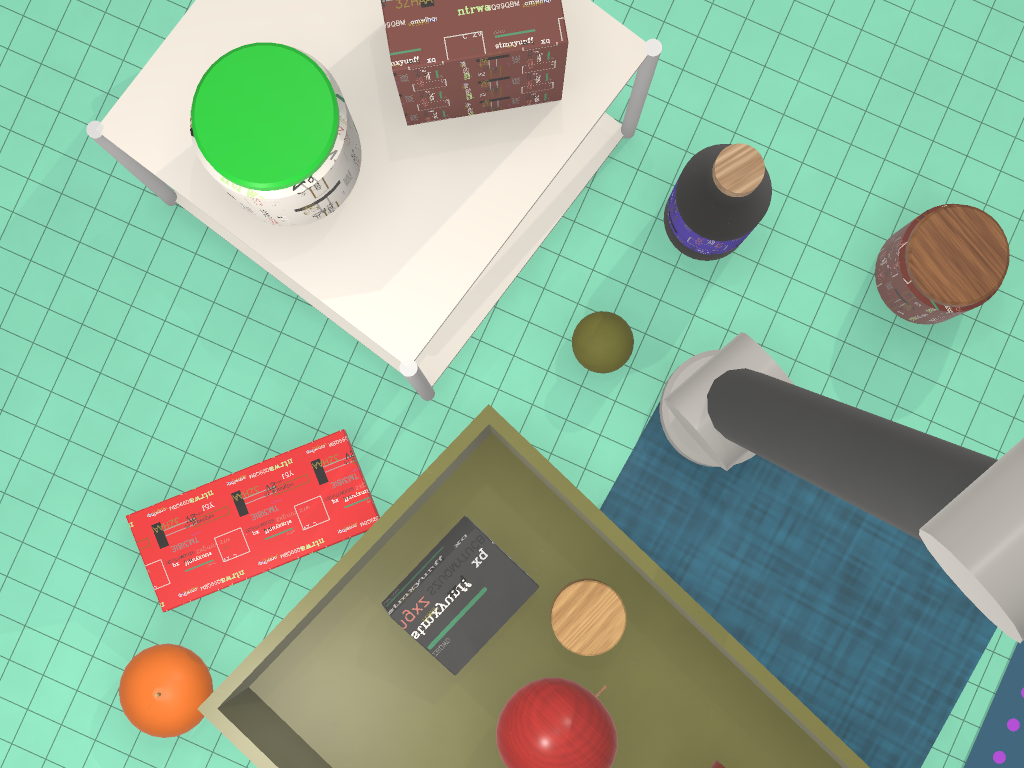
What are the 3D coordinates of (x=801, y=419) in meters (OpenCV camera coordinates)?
(0.155, 0.019, 1.199)

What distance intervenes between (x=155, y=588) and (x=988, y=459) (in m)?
0.737

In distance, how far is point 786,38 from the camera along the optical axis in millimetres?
1579

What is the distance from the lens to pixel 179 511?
153.8cm

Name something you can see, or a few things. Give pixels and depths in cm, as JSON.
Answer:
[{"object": "jar", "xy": [942, 264], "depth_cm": 144.6}, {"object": "ball", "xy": [602, 342], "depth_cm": 152.4}]

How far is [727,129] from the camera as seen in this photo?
1.576 m

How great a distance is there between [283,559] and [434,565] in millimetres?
108

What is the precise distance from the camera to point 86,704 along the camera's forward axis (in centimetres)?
155.3

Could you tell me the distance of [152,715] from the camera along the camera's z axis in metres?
1.498

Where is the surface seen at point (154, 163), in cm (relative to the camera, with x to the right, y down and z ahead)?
(-20.5, -12.6, 128.5)

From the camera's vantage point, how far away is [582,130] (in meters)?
1.286

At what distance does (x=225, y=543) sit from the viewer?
60.52 inches

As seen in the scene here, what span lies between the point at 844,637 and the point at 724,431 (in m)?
0.250

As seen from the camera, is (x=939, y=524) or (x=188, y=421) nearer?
(x=939, y=524)

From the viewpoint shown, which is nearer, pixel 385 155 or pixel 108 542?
pixel 385 155

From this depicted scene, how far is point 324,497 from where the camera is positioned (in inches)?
60.59

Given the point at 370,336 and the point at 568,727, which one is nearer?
the point at 370,336

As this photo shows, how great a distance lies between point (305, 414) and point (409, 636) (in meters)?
0.170
